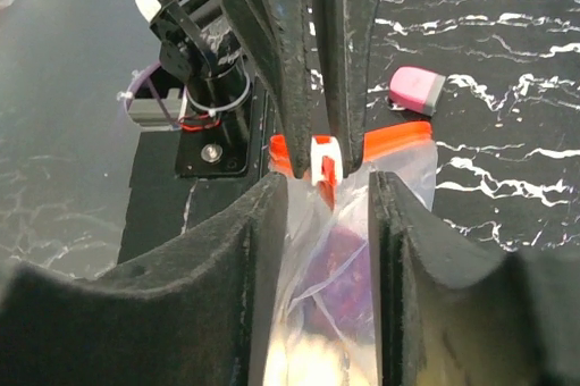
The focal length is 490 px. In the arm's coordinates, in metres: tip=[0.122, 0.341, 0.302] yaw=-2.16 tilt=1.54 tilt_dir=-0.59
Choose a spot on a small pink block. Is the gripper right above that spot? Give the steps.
Small pink block: at (414, 83)
Going straight down, the gripper lands at: (326, 179)
Gap right in the picture ≈ 0.080 m
Gap up in the picture ≈ 0.267 m
Picture right, in the arm's axes = (cos(yaw), sin(yaw)) = (cos(-2.16), sin(-2.16)) = (-0.556, -0.831)
Picture up, in the arm's axes = (-sin(yaw), cos(yaw)) = (0.831, -0.556)
Move = gap right × picture right + gap up × picture up = 0.080 × (-0.556, -0.831) + 0.267 × (0.831, -0.556) = (0.177, -0.215) m
Goal = tip + move = (0.122, 0.341) + (0.177, -0.215) = (0.299, 0.126) m
Length of the move = √(0.177² + (-0.215)²) = 0.278 m
Lined up (within 0.02 m)? 0.278 ≥ 0.02, so no
